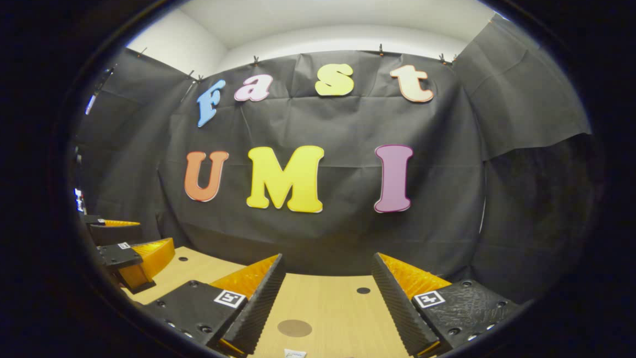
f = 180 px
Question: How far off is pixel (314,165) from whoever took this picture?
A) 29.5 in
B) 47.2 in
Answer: A)

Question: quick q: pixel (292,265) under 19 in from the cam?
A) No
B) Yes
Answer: A)

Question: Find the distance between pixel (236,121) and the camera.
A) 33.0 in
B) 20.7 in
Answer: A)

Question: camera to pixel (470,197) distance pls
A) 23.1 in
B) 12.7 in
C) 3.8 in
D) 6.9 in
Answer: A)

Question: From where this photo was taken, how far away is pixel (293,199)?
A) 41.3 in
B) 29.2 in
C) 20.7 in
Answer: B)

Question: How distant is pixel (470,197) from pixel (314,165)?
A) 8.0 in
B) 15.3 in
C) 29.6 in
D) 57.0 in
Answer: C)

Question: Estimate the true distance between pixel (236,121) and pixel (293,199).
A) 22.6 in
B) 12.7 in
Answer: A)

